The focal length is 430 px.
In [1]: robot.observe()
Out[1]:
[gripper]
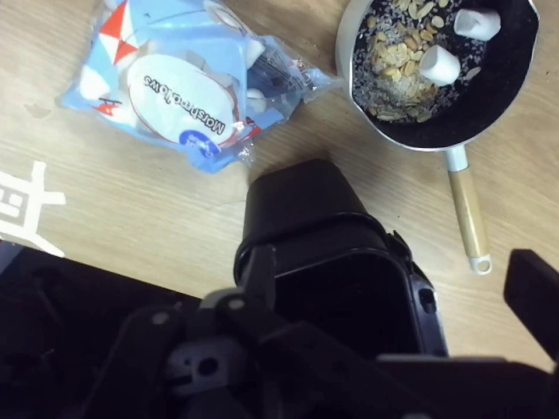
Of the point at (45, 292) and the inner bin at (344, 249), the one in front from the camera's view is the inner bin at (344, 249).
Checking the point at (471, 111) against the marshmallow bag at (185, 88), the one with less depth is the marshmallow bag at (185, 88).
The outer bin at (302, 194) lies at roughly fourteen inches from the camera.
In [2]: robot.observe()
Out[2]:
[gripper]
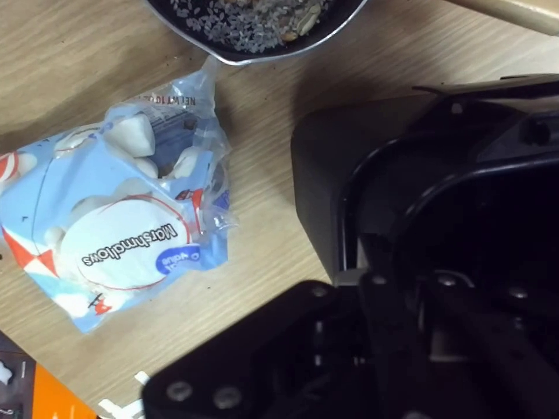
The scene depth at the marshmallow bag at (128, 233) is twelve inches.
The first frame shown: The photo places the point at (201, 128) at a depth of fourteen inches.
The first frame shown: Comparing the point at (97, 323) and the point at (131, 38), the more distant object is the point at (97, 323).
